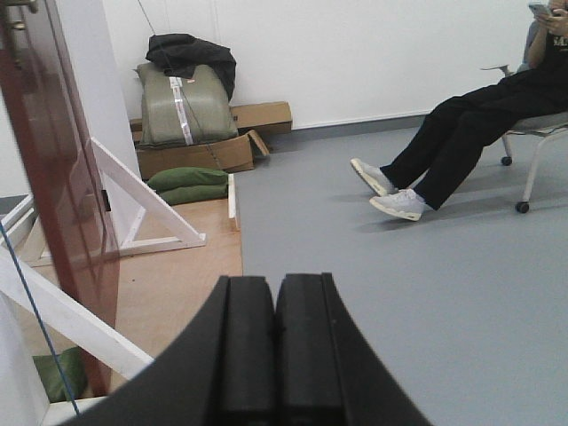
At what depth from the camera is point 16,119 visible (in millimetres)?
862

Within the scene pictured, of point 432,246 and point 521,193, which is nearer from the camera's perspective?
point 432,246

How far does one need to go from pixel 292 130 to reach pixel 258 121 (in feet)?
1.45

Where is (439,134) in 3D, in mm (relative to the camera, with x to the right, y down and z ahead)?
(834, -295, 2226)

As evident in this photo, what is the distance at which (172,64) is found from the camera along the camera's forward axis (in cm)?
300.6

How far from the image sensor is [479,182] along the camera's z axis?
2503 mm

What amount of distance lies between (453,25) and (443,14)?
4.86 inches

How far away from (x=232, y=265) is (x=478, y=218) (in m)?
1.19

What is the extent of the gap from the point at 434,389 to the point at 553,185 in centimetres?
168.3

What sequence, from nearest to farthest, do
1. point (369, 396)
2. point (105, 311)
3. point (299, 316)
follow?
1. point (369, 396)
2. point (299, 316)
3. point (105, 311)

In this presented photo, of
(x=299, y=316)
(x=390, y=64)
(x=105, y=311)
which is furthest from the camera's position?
(x=390, y=64)

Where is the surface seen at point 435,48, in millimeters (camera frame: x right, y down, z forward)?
(1243, -1117, 3415)

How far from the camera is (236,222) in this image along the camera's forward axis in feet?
7.14

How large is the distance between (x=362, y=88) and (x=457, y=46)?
78.3 centimetres

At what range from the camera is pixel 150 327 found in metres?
1.56

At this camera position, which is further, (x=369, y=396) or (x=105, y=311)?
(x=105, y=311)

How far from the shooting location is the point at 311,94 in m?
3.47

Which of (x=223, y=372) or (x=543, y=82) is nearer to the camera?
(x=223, y=372)

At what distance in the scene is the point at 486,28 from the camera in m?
3.39

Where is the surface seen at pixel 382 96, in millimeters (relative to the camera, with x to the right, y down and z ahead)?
(865, -776, 3534)

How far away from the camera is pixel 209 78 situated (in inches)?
117.88

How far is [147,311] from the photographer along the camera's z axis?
1.65m

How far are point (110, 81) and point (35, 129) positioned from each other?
4.629 feet
